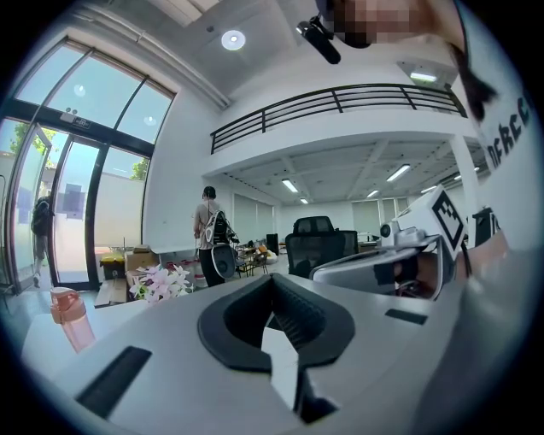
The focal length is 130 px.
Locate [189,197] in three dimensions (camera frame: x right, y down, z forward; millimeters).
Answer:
(-1850, -431, 2553)

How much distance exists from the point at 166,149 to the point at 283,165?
2.745 metres

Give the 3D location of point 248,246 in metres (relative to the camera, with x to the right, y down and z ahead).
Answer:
(-0.870, 1.064, 4.580)

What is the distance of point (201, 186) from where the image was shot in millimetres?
2861

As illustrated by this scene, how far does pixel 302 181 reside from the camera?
13.426 feet

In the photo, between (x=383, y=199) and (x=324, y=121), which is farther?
(x=383, y=199)

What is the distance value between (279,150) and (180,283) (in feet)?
7.508

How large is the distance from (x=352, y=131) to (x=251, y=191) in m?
3.801

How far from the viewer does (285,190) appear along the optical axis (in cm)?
501.8

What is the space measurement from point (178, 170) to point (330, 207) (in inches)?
200.03

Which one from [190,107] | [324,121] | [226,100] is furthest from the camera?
[226,100]

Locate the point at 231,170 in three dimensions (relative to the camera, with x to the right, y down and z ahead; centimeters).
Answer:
(-111.8, -131.0, 335.6)

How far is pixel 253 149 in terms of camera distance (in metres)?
2.274

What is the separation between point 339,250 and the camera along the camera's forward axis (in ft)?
3.250

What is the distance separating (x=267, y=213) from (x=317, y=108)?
4.495m

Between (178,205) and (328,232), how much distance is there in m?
2.775

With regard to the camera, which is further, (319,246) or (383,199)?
(383,199)

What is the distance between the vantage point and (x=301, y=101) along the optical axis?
2081mm

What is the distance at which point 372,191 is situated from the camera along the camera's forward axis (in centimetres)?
419.1

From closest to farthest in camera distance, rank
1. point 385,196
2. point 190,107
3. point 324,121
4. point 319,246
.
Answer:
point 319,246 → point 324,121 → point 190,107 → point 385,196

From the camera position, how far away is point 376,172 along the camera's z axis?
3182 mm

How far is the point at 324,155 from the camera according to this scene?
265.6 centimetres
